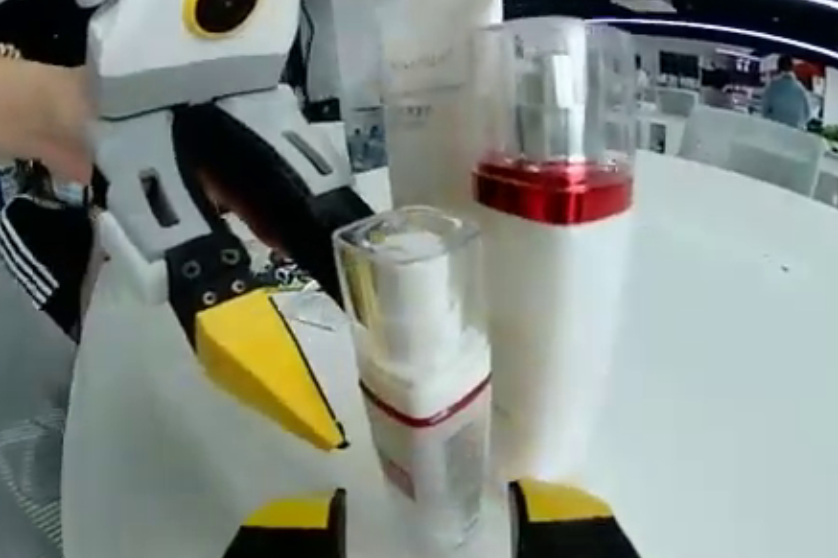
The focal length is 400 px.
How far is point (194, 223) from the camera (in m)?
0.100
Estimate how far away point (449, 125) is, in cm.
11.7
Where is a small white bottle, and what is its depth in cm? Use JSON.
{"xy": [407, 261], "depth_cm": 7.5}
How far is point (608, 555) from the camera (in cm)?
7.1
